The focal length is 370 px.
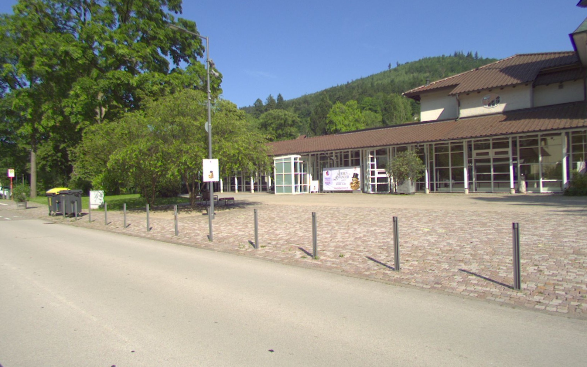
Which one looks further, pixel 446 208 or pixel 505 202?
pixel 505 202

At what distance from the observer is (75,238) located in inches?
446

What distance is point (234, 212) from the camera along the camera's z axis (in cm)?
1727

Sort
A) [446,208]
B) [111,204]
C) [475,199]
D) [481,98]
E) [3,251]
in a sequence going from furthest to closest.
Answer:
[481,98]
[111,204]
[475,199]
[446,208]
[3,251]

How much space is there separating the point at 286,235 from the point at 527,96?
2208 centimetres

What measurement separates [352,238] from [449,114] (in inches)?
991

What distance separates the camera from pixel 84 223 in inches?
643

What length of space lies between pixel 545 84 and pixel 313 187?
17.0 m

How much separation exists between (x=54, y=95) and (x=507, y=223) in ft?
131

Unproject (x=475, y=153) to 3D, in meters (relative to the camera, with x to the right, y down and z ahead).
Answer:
(11.30, -1.83, 23.50)

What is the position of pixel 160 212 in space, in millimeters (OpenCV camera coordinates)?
(-7038, 1507, 19262)

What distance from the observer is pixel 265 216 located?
49.7 ft

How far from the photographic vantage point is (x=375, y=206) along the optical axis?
1697cm

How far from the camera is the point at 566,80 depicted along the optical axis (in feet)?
78.7

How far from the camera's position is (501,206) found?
49.1ft

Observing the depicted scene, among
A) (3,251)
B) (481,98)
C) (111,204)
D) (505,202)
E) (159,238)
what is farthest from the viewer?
(481,98)

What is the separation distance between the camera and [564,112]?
21.8 metres

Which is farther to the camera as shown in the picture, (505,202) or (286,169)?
(286,169)

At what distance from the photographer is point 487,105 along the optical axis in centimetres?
2614

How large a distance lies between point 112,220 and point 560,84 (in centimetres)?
2795

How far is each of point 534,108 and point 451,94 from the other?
7.36 m

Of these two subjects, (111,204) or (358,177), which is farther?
(358,177)

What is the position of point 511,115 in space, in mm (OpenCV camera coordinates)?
(14165, -4307, 24665)
